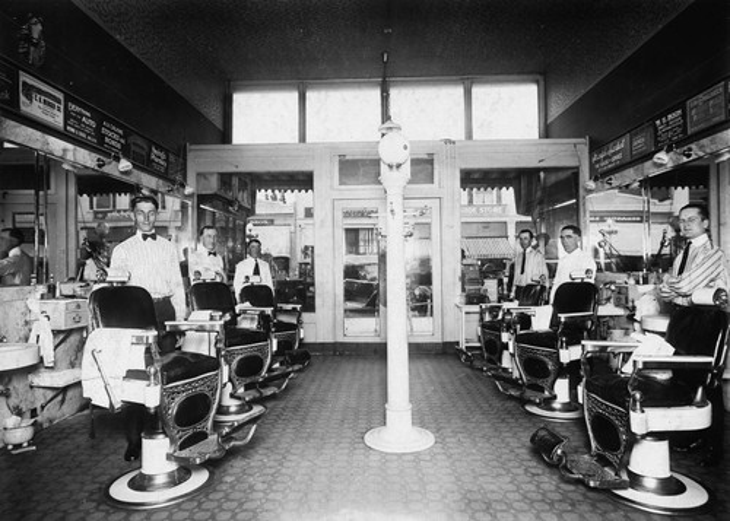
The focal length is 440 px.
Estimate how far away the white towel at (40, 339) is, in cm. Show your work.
Endpoints: (41, 312), (45, 367)
Actual size ≈ 39.8 cm
Size in pixels = √((45 - 41)² + (367 - 312)²) = 55 px
Distance = focal length × actual size / size in pixels = 440 × 39.8 / 55 = 318.4 cm
